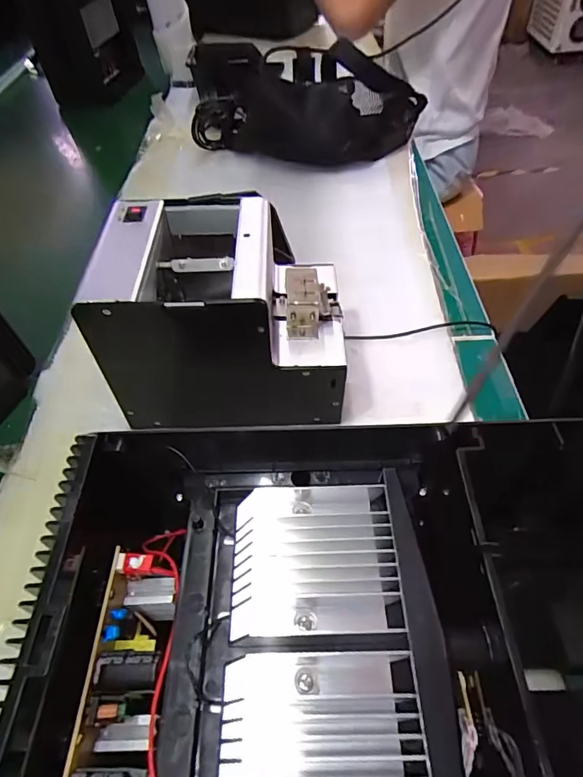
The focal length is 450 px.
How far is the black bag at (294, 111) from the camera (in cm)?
67.8
